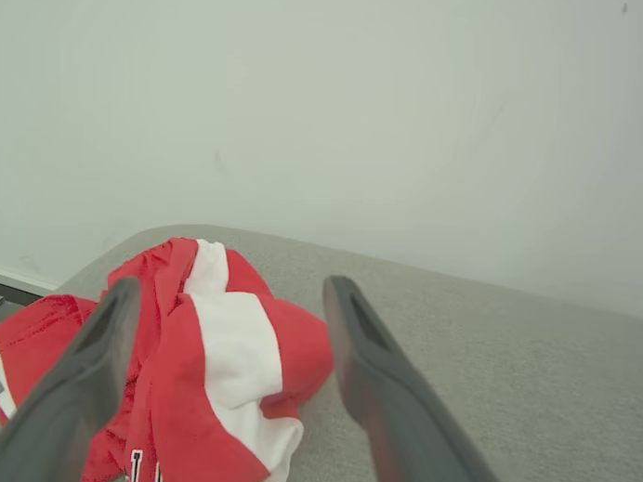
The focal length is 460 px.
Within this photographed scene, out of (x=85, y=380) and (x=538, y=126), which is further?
(x=538, y=126)

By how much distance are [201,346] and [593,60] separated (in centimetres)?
49.8

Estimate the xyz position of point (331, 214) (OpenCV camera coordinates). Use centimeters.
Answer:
(1.0, -3.4, 61.1)

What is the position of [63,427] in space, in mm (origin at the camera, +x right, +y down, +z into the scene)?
(-39, 29, 60)

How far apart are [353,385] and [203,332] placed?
14.3 centimetres

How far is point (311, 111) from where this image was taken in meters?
0.569

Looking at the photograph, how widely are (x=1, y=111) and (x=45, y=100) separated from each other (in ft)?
0.317

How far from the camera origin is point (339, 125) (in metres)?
0.570

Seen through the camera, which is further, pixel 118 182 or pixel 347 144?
pixel 118 182

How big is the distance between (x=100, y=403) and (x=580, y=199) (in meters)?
0.585

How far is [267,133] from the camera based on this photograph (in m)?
0.587

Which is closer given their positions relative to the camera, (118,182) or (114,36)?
(114,36)

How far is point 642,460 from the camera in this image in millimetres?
272

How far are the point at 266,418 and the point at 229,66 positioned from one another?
471mm

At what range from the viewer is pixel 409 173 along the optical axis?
1.895 feet

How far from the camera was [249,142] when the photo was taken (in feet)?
1.950

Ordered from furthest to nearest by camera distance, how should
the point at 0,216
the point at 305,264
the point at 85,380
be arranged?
the point at 0,216, the point at 305,264, the point at 85,380

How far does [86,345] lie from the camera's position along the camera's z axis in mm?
74

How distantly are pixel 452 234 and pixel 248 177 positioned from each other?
26.8 cm

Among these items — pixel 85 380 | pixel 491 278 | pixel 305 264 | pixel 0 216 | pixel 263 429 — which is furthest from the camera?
pixel 0 216

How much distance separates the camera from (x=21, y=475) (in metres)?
0.051

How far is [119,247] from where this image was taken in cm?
44.3

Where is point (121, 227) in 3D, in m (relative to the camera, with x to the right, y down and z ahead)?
(-0.317, -0.024, 0.675)
